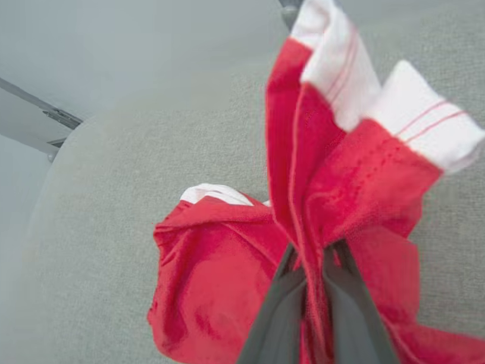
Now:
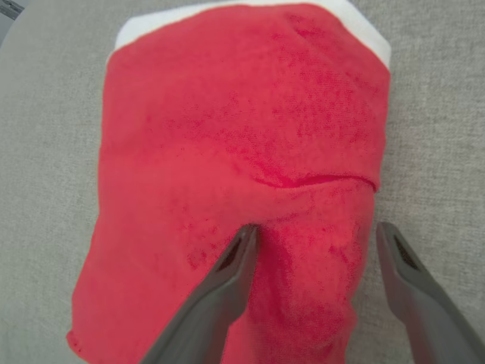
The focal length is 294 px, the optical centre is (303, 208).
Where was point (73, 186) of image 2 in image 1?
[118, 264]
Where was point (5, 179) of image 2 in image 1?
[60, 259]
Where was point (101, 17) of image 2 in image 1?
[143, 144]
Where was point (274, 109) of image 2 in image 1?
[246, 225]
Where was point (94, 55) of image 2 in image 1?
[138, 171]
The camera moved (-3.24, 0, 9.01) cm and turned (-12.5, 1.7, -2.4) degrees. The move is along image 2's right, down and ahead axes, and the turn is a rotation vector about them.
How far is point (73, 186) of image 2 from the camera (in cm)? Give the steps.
In image 1: (118, 264)
Lens distortion: small
Without the rotation = (118, 264) rotated by (12.5, -1.7, 2.4) degrees = (108, 192)
Parallax in x = 108 - 73 = 35 px
Pixels from centre = 108 - 303 = -195 px
Depth = (focal length * move right - pixels from centre * move ahead) / parallax = (294 * (-3.24) - (-195) * 9.01) / 35 = (-952.56 - (-1756.95)) / 35 = 804.39 / 35 = 23.0 cm
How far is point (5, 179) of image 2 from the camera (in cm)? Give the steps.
In image 1: (60, 259)
Lens distortion: too large to triangulate
Estimated depth ≈ 28.7 cm
